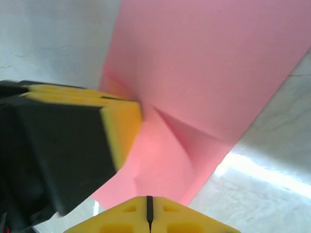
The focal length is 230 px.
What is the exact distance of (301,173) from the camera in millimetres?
101

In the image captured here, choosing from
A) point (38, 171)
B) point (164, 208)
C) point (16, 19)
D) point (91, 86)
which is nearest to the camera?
point (164, 208)

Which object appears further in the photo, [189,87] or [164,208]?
[189,87]

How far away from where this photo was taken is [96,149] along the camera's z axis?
0.359 ft

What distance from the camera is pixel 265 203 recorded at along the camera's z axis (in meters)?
0.114

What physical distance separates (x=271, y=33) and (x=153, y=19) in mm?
59

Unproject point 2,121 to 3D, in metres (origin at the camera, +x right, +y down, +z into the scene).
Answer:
(-0.063, 0.002, 0.092)

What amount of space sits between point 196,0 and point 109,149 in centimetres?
8.2

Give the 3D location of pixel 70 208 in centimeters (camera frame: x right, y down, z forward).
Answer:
(-4.2, 4.5, 11.0)

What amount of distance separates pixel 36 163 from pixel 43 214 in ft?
0.092

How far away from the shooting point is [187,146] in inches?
5.19

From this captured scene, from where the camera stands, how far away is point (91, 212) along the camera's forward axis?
21.4 cm

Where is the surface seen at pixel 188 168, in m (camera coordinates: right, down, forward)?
(0.019, 0.031, 0.135)

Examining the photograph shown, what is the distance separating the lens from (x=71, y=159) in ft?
0.341

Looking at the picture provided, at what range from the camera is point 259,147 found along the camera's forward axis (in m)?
0.109

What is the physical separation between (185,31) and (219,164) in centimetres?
7.1

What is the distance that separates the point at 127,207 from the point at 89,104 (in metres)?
0.051

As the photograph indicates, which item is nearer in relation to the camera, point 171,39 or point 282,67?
point 282,67

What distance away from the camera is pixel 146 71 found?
0.440ft

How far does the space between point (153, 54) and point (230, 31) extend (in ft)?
0.140

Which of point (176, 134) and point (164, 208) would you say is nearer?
point (164, 208)

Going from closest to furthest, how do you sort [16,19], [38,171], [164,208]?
[164,208]
[38,171]
[16,19]

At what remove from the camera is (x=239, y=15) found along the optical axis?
0.099m
